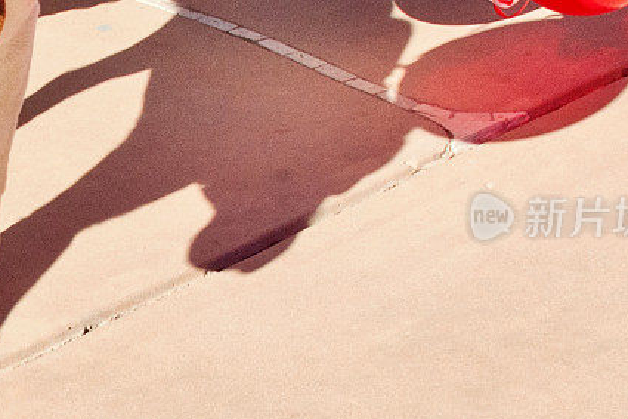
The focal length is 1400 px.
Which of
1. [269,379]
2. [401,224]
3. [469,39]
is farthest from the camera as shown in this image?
[469,39]

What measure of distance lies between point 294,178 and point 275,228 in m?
0.28

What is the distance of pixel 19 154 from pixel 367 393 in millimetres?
1626

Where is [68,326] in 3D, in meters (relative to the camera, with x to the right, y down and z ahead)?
(-0.63, 0.30, 3.55)

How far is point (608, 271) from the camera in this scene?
377cm

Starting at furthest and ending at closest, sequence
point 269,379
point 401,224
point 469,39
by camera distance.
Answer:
point 469,39
point 401,224
point 269,379

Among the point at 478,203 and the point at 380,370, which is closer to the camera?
the point at 380,370

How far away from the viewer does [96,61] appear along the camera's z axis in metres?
4.95

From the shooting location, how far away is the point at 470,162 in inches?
168

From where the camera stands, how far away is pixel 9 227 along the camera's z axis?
13.2 ft

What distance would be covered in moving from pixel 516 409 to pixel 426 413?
0.68 ft

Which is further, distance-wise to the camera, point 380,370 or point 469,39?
point 469,39

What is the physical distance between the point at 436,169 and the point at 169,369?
1.23 metres

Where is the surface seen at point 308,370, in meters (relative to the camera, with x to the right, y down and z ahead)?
(-0.01, 0.39, 3.39)

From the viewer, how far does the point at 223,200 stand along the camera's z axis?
4117 mm

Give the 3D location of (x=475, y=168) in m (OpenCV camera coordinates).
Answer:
(0.48, -0.12, 4.24)

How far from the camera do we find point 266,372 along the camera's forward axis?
338 cm

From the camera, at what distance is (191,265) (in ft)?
12.5

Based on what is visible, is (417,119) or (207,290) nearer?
(207,290)

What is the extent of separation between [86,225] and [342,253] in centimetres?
75

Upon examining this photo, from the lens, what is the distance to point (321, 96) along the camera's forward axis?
467 centimetres

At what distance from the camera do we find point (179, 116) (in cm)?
459

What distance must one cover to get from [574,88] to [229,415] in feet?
6.41
